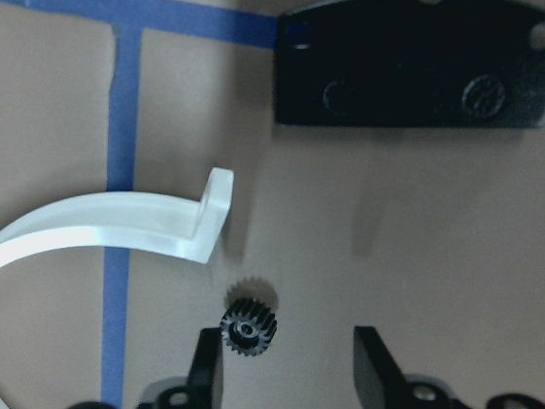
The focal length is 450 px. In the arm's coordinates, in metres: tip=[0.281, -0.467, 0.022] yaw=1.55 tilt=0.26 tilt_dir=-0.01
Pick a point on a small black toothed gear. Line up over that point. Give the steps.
Small black toothed gear: pixel (248, 324)
Going straight down, the gripper lands at: (281, 300)
Gap right in the image ~ -0.014 m
Gap up in the image ~ -0.007 m
Image right, in the arm's axes = (cos(yaw), sin(yaw)) = (cos(1.55), sin(1.55)) = (0.021, 1.000)
Image up, in the arm's axes = (-sin(yaw), cos(yaw)) = (-1.000, 0.021)
Move = gap right * image right + gap up * image up = -0.014 * (0.021, 1.000) + (-0.007) * (-1.000, 0.021) = (0.007, -0.014) m
Goal = tip + move = (0.281, -0.467) + (0.007, -0.014) = (0.288, -0.481) m
Distance to move = sqrt(0.007**2 + (-0.014)**2) = 0.016 m
Lined up before the move (within 0.02 m)? 0.016 < 0.02, so yes
